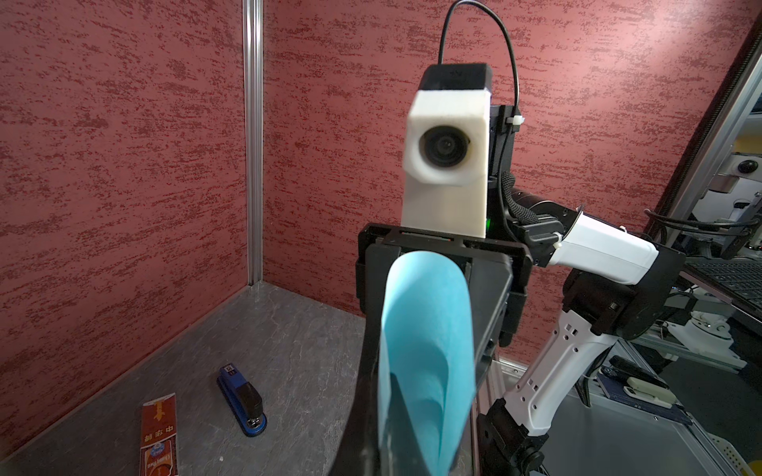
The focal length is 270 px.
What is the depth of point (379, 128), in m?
0.693
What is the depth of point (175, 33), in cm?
51.7
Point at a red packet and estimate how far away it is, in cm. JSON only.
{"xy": [160, 417], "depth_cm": 48.1}
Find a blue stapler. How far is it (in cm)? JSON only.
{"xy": [244, 400], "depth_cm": 49.9}
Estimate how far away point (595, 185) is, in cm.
60.5
